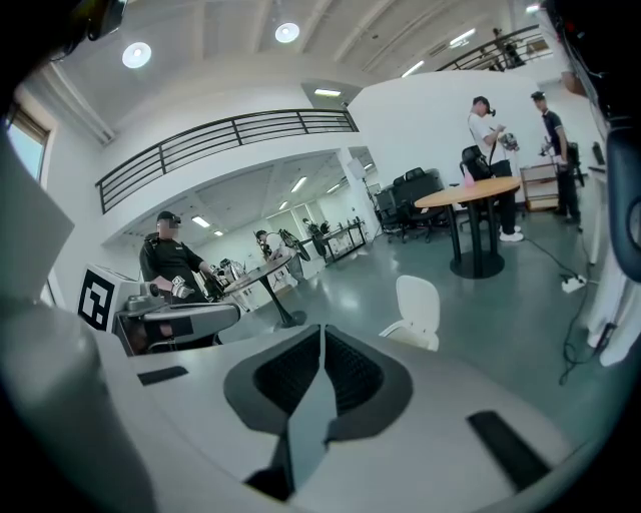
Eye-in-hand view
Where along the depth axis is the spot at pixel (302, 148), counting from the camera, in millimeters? 2646 millimeters
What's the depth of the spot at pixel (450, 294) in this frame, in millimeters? 1001 millimeters
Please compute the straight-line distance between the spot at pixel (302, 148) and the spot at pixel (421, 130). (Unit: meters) 2.341 meters
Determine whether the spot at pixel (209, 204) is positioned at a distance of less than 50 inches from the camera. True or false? False
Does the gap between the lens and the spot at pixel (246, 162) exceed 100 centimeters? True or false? True
